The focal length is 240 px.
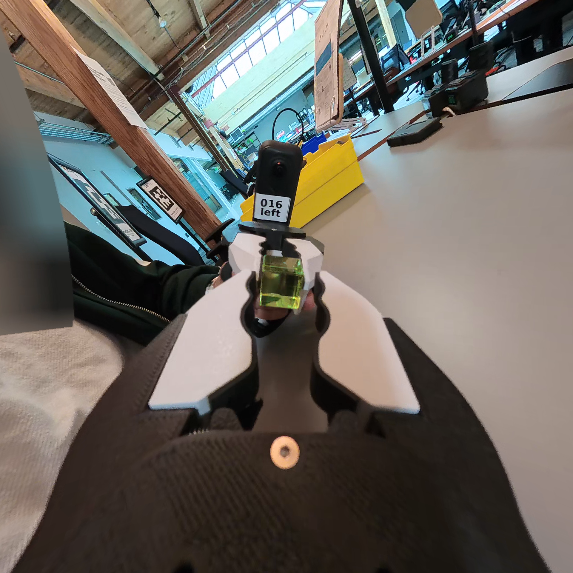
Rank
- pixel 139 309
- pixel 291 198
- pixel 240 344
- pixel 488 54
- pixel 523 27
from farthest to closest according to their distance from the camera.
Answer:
pixel 523 27, pixel 488 54, pixel 139 309, pixel 291 198, pixel 240 344

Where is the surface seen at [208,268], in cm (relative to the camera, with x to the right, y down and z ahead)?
(-12.7, -2.9, 39.3)

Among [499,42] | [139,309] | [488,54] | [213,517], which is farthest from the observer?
[499,42]

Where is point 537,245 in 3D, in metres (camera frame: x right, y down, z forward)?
(0.197, -0.032, 0.188)

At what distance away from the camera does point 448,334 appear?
17.6cm

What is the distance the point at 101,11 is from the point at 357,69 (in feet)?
13.949

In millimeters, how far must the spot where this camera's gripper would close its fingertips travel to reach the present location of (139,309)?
253

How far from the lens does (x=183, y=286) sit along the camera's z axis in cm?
36.9

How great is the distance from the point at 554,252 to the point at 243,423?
0.283 m

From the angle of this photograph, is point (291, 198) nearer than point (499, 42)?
Yes

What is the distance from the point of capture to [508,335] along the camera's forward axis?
6.06 inches

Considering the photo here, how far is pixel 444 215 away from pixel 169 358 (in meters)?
0.324

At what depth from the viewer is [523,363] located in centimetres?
13.9

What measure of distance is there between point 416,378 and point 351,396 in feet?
0.071

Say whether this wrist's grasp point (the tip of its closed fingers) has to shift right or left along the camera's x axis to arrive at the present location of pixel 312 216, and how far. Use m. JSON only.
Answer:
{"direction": "right", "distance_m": 0.058}

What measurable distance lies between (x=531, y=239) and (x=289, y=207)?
0.216 m

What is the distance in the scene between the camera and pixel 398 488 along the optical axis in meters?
0.046

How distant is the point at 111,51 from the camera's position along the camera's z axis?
367.7 cm

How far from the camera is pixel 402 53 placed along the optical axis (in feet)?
13.135

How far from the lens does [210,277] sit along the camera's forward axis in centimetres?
36.0

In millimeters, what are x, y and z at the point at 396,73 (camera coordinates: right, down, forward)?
(1577, -3061, 3456)

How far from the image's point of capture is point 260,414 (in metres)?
0.221

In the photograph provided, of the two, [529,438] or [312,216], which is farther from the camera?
[312,216]

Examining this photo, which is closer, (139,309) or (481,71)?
(139,309)

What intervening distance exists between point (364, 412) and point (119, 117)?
2.086 metres

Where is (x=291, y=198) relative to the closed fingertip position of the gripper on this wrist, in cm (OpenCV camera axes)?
(0.6, -9.0, 12.1)

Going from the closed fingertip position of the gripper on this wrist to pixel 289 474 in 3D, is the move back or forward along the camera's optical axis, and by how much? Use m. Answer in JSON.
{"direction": "back", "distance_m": 0.098}
